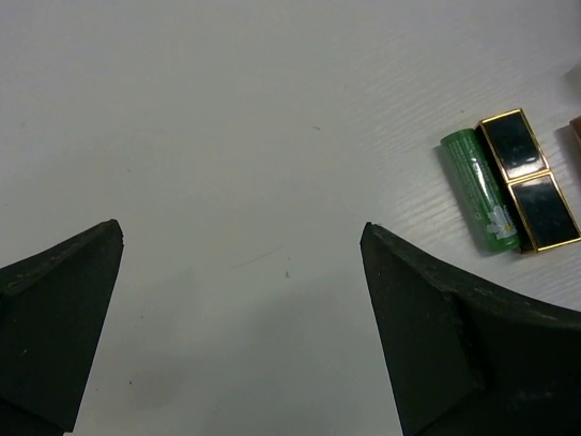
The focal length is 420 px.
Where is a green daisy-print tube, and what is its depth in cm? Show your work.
Location: (494, 224)
Endpoints: (456, 132), (504, 249)
Apparent size = √((504 - 456)² + (249 - 132)²) = 126 px
Physical size ≈ 6.7 cm
Depth = focal length × physical size / apparent size = 420 × 6.7 / 126 = 22.3 cm
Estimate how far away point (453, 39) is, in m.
0.261
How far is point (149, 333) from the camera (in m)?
0.270
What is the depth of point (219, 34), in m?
0.304
